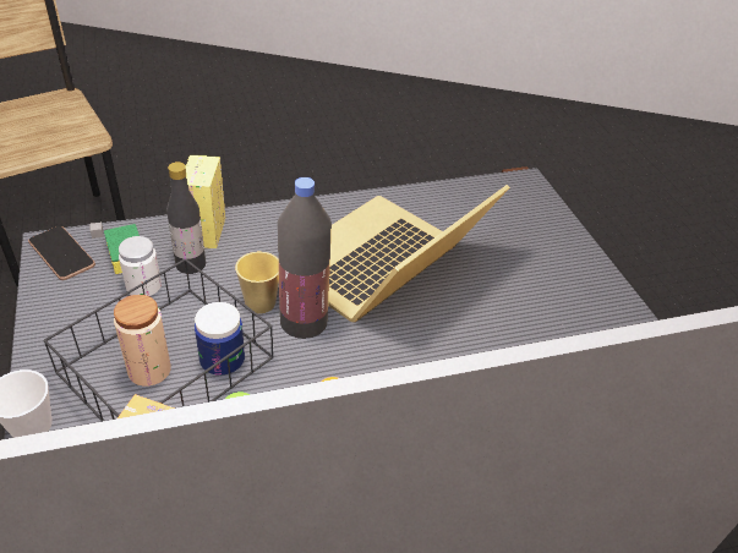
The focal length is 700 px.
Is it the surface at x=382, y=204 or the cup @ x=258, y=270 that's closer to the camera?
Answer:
the cup @ x=258, y=270
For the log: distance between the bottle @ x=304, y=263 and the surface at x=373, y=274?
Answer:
0.27m
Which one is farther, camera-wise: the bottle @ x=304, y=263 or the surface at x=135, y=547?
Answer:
the bottle @ x=304, y=263
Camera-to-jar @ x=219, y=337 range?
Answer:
1.12m
